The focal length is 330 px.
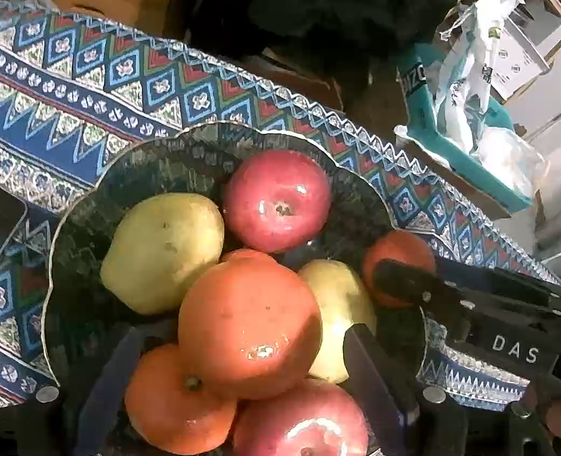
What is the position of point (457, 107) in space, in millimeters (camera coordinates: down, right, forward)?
(-210, 315, 494)

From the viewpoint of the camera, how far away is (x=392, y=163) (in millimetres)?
327

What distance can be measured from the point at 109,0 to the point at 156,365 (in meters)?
0.718

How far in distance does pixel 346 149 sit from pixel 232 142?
0.392ft

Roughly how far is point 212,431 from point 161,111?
232mm

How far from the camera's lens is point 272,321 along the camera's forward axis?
131mm

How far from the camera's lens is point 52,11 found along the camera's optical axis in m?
0.211

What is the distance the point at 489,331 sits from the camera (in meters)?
0.105

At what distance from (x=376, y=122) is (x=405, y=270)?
0.461m

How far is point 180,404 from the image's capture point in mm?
137

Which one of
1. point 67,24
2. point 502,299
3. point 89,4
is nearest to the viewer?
point 502,299

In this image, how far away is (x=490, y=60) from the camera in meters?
0.408

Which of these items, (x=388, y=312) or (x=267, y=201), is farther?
(x=388, y=312)

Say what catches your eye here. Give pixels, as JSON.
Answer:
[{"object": "glass bowl", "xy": [64, 253]}]

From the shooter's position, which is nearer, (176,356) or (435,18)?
(176,356)

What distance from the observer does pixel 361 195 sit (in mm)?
244

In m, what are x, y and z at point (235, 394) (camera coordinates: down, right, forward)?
(0.072, -0.018, 0.131)

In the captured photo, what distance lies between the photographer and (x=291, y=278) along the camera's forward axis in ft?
0.487
